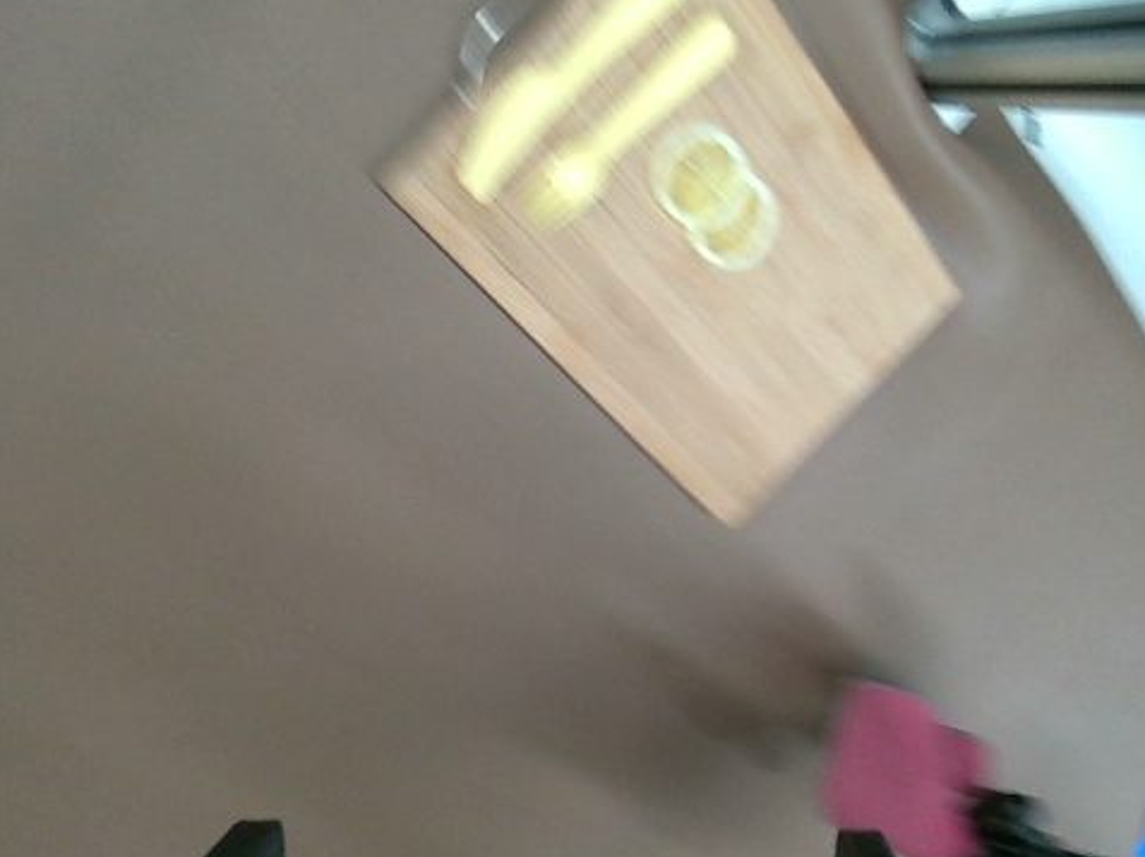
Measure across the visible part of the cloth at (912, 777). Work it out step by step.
True size ≈ 11.6 cm
Edge pixels: (830, 740), (970, 804)
Apparent size = sqrt((970 - 830)^2 + (804 - 740)^2) = 154 px
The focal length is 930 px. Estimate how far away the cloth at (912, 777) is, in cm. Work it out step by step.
Depth = focal length * true size / apparent size = 930 * 11.6 / 154 = 70.1 cm
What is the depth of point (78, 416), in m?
0.52
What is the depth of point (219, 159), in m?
0.50
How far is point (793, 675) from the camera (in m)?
0.78
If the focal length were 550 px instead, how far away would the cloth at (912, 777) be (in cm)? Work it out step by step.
Depth = focal length * true size / apparent size = 550 * 11.6 / 154 = 41.4 cm
